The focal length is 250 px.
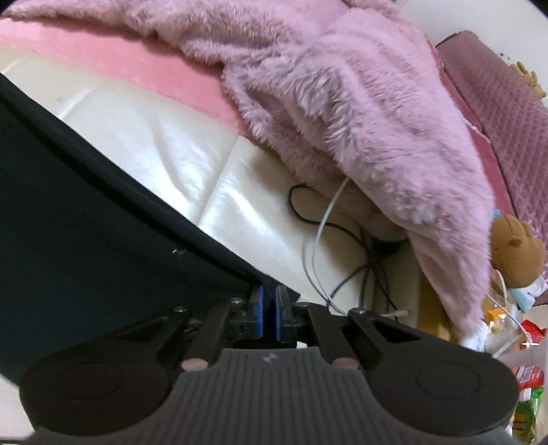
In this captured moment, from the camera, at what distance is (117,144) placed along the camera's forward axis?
0.21 meters

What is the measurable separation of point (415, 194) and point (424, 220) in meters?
0.02

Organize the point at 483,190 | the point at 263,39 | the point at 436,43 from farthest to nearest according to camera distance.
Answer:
the point at 436,43
the point at 263,39
the point at 483,190

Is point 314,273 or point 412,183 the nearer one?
point 412,183

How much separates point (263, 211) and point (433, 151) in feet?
0.56

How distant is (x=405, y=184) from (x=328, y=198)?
12.6cm

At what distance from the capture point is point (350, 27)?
0.19m

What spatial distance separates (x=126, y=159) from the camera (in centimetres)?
20.7

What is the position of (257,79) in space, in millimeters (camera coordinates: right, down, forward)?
(-15, -171, 257)

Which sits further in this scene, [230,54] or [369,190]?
[230,54]

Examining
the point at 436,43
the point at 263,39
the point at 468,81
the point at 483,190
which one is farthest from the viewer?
the point at 436,43

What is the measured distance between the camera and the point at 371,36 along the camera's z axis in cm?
19.0

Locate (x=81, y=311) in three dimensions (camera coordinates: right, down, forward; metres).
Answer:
(-0.129, 0.055, 0.134)

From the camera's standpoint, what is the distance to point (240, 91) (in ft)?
0.91

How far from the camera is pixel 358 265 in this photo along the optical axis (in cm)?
29.7

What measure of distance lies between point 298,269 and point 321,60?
0.628 feet

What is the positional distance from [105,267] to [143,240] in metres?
0.04

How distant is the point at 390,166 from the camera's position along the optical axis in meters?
0.18

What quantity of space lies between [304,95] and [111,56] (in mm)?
272

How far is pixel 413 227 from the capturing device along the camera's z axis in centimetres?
19.9

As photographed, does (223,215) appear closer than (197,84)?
Yes

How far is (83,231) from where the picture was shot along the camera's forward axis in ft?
0.49

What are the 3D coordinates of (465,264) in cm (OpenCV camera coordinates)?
(16.0, 2.8, 16.6)
